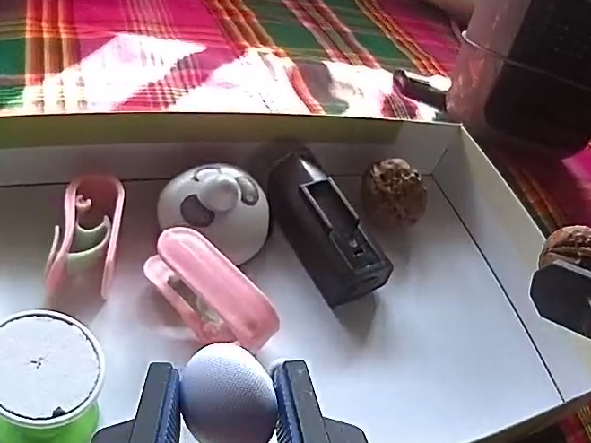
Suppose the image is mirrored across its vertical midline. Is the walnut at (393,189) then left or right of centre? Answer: left
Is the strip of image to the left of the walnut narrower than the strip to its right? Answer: no
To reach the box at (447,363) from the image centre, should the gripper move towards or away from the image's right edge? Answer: towards
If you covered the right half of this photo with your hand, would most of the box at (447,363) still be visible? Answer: no
